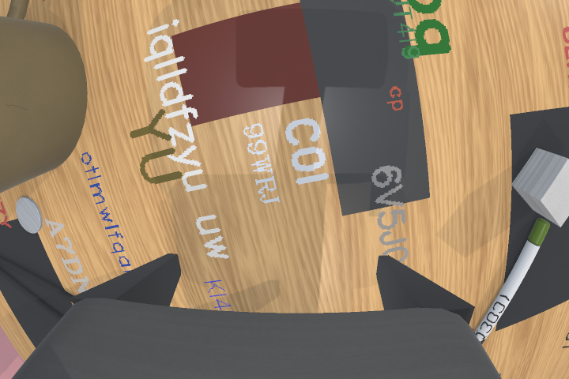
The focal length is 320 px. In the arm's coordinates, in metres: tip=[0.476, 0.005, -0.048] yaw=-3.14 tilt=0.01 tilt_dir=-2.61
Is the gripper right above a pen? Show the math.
Pen: at (514, 279)
Spot straight below the gripper: (279, 239)
Error right in the picture ≈ 0.131 m
Error up in the picture ≈ -0.028 m
Picture right, in the arm's axes = (cos(yaw), sin(yaw)) = (cos(-3.14), sin(-3.14)) = (-1.000, -0.002)
Picture up, in the arm's axes = (-sin(yaw), cos(yaw)) = (0.002, -1.000)
Move = error right × picture right + error up × picture up = 0.131 × (-1.000, -0.002) + (-0.028) × (0.002, -1.000) = (-0.131, 0.028) m
New position = tip + move = (0.476, 0.005) + (-0.131, 0.028) = (0.345, 0.033) m
Distance to move = √((-0.131)² + 0.028²) = 0.134 m
Lined up (within 0.02 m)? 0.134 ≥ 0.02, so no
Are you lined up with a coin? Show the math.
Coin: at (28, 215)
Spot straight below the gripper: (279, 239)
Error right in the picture ≈ -0.151 m
Error up in the picture ≈ 0.009 m
Picture right, in the arm's axes = (cos(yaw), sin(yaw)) = (cos(-3.14), sin(-3.14)) = (-1.000, -0.002)
Picture up, in the arm's axes = (-sin(yaw), cos(yaw)) = (0.002, -1.000)
Move = error right × picture right + error up × picture up = -0.151 × (-1.000, -0.002) + 0.009 × (0.002, -1.000) = (0.151, -0.009) m
New position = tip + move = (0.476, 0.005) + (0.151, -0.009) = (0.627, -0.004) m
Distance to move = √(0.151² + (-0.009)²) = 0.151 m
Lined up (within 0.02 m)? 0.151 ≥ 0.02, so no
